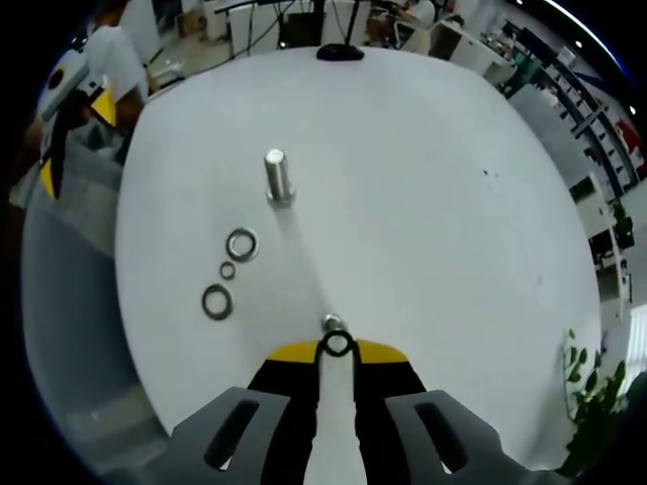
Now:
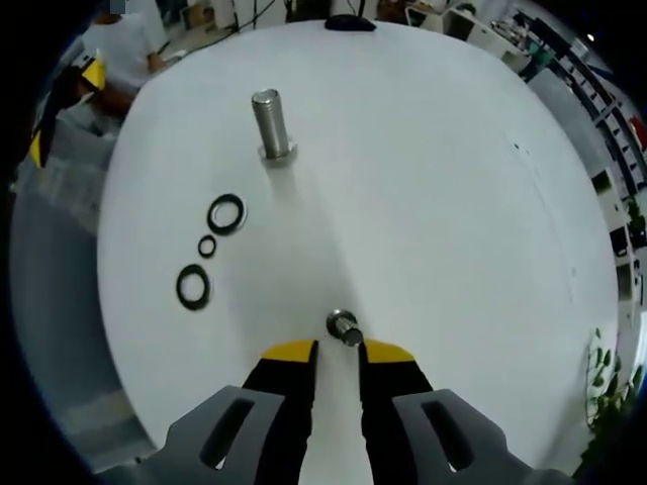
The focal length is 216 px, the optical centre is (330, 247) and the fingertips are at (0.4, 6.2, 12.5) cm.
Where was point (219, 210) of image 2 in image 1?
[236, 242]
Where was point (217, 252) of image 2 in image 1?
[236, 275]
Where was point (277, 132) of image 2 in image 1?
[282, 182]
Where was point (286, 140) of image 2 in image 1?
[288, 186]
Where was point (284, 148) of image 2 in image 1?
[287, 192]
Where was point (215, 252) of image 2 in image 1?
[235, 275]
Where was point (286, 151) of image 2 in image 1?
[288, 194]
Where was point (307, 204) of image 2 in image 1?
[306, 237]
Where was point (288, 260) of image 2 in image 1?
[292, 280]
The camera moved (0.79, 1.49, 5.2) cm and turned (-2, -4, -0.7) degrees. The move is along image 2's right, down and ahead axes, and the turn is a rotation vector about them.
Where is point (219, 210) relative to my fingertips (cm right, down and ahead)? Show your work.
Match in image 1: (236, 242)
Lens distortion: too large to triangulate
Depth by eye ≈ 15.3 cm
Right of the camera ≈ -8.8 cm
Down from the camera ≈ -2.9 cm
Offset = (right, down, depth) - fingertips = (-8.8, -2.9, 15.3) - (0.4, 6.2, 12.5) = (-9.2, -9.1, 2.8) cm
If I closed now, would that point be between the fingertips? no
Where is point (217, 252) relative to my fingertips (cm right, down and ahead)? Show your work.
Match in image 1: (236, 275)
Lens distortion: too large to triangulate
Depth by eye ≈ 14.5 cm
Right of the camera ≈ -8.5 cm
Down from the camera ≈ 0.4 cm
Offset = (right, down, depth) - fingertips = (-8.5, 0.4, 14.5) - (0.4, 6.2, 12.5) = (-8.9, -5.8, 2.0) cm
If I closed now, would that point be between the fingertips? no
